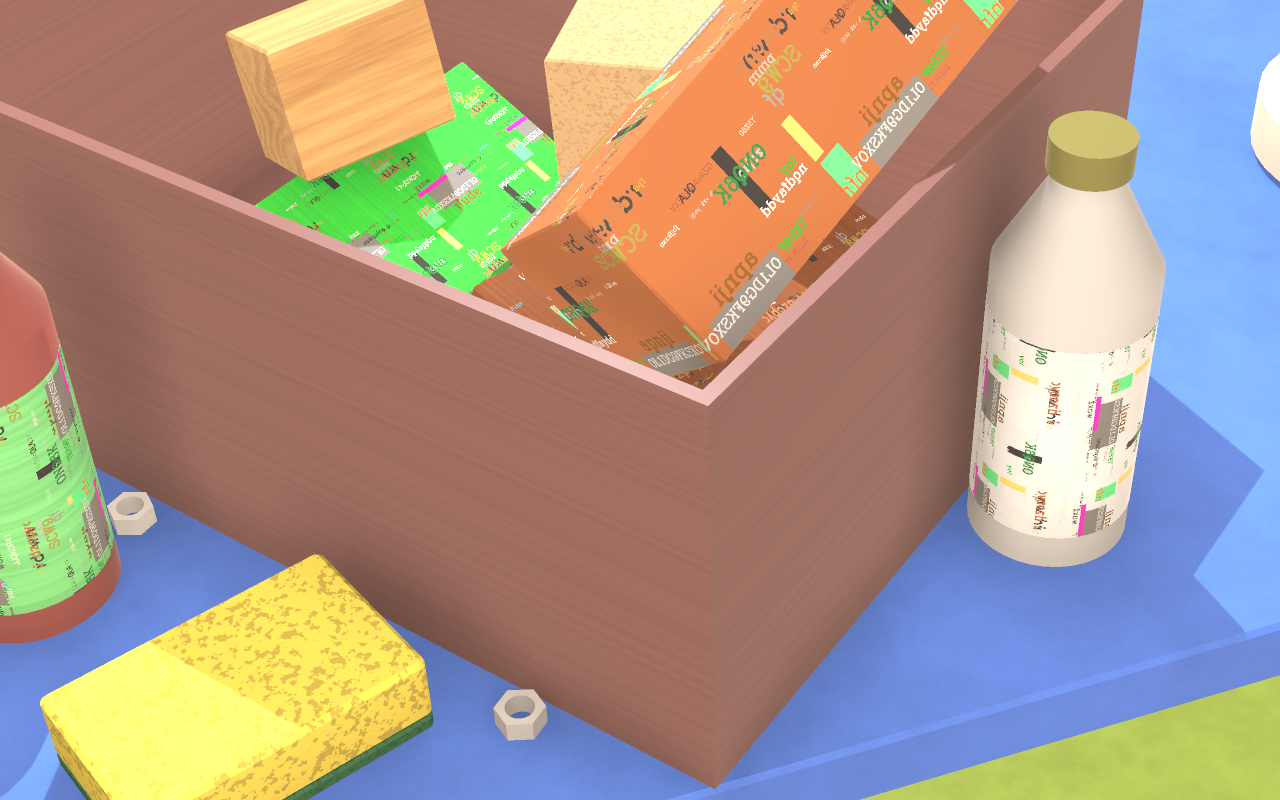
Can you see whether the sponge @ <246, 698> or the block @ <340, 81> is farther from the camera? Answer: The block
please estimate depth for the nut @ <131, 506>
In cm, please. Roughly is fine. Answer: About 80cm
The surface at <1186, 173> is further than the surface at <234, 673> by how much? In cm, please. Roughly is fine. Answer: About 27cm
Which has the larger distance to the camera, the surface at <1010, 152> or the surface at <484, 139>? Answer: The surface at <484, 139>
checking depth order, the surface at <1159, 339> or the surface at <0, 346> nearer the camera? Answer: The surface at <0, 346>
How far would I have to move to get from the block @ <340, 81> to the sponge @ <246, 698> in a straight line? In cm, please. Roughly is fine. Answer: About 28cm
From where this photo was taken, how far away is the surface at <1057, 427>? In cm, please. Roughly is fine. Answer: About 71cm
